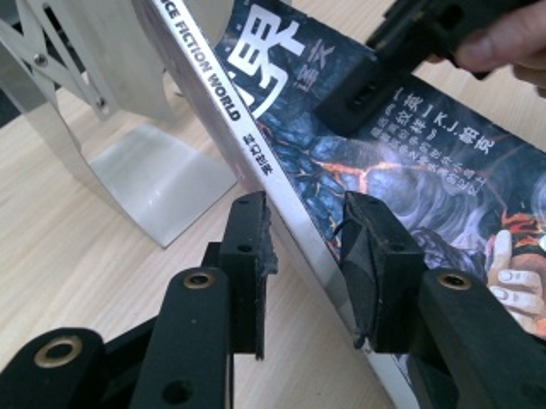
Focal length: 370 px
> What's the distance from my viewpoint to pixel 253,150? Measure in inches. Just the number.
4.2
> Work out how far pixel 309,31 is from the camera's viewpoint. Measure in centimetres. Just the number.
20.4
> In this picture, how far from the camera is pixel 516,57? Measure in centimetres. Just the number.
16.0
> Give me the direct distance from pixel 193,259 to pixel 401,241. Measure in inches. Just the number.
7.8
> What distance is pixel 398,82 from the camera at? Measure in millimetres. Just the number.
180
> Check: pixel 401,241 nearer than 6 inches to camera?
yes
